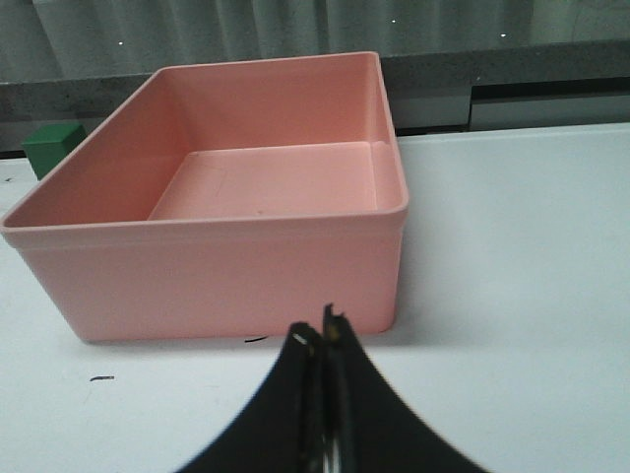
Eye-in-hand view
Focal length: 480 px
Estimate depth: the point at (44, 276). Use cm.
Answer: Approximately 30.0 centimetres.
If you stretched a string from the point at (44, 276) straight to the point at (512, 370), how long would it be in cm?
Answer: Approximately 28.9 centimetres.
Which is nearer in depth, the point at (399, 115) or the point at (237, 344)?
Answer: The point at (237, 344).
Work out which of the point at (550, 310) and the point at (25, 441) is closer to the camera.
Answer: The point at (25, 441).
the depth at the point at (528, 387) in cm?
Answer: Approximately 28.1 centimetres.
